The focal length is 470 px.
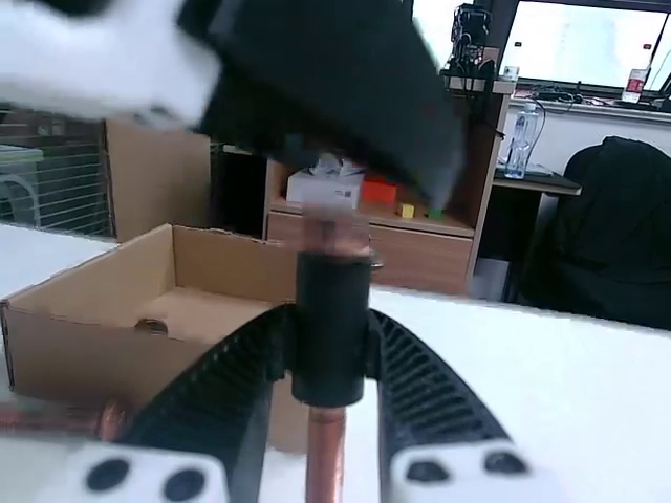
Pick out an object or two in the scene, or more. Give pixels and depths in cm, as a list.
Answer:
- sleeve (330, 315): 11.3 cm

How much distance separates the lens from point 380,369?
0.349 feet

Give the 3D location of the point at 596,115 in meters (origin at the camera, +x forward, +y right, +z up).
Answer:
(1.835, 0.971, 0.527)

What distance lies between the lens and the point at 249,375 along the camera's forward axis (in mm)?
98

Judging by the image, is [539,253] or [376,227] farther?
[539,253]

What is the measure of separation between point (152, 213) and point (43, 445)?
1100 millimetres

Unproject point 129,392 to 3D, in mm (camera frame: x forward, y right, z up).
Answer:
(217, -99, -64)

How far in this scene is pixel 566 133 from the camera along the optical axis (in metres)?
1.876

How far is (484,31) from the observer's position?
98.6 cm

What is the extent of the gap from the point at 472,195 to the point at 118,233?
2.817ft

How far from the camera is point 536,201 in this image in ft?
5.992

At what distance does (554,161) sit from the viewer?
191.2 cm

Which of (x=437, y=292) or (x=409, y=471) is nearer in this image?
(x=409, y=471)

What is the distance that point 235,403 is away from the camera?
89 mm

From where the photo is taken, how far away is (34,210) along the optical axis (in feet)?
3.257

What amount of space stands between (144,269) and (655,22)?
2.322 metres

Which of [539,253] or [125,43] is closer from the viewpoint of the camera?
[125,43]

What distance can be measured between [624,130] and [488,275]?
2.538 feet
